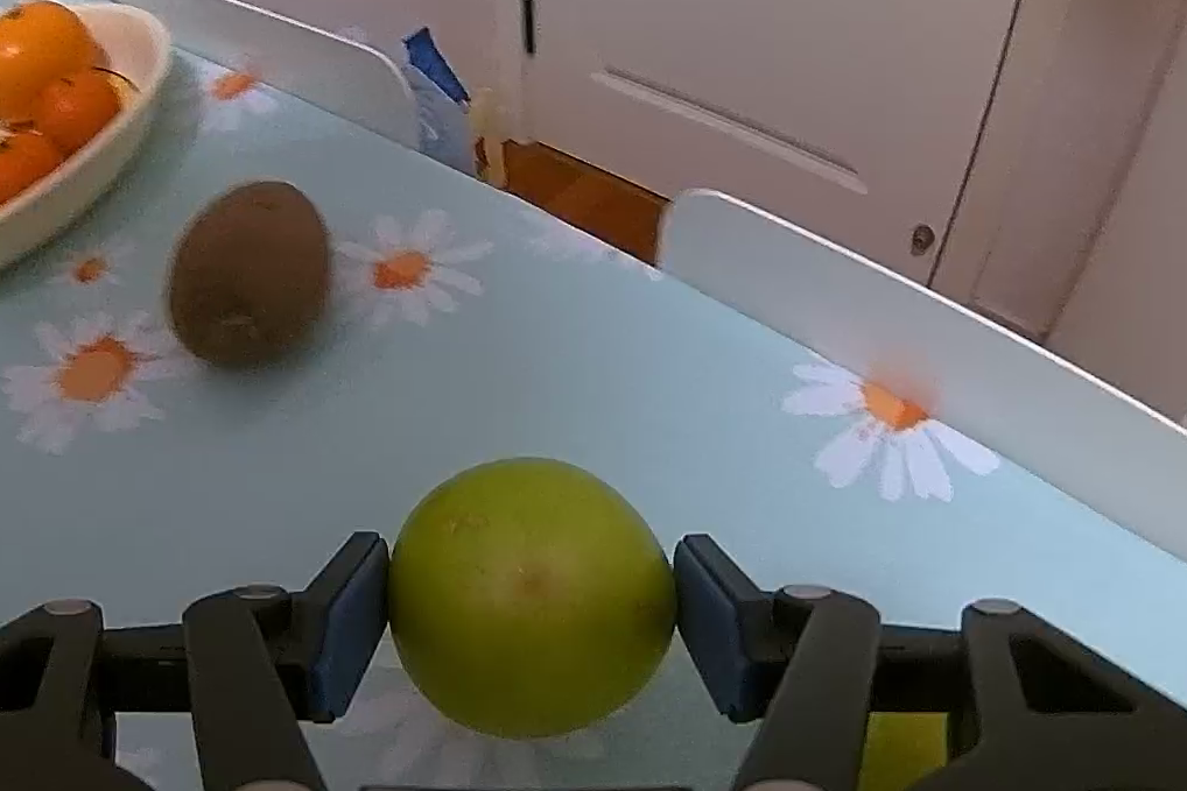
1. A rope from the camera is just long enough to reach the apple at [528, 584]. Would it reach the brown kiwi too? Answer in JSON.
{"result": "no"}
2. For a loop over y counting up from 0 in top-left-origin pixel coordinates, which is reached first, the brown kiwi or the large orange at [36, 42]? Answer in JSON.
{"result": "the large orange"}
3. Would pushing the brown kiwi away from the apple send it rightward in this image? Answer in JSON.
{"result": "no"}
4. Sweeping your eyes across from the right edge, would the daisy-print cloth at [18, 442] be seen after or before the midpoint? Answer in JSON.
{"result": "after"}
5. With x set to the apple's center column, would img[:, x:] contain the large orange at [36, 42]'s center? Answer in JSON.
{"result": "no"}
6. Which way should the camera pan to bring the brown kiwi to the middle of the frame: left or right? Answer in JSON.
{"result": "left"}
